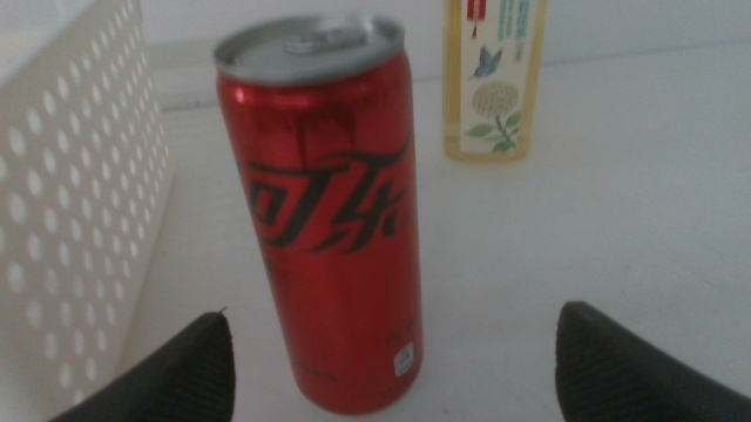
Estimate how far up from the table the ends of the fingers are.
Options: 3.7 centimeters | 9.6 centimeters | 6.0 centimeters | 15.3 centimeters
9.6 centimeters
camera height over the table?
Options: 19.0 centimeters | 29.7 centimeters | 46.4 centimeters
19.0 centimeters
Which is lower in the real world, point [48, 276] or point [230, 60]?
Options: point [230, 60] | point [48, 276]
point [48, 276]
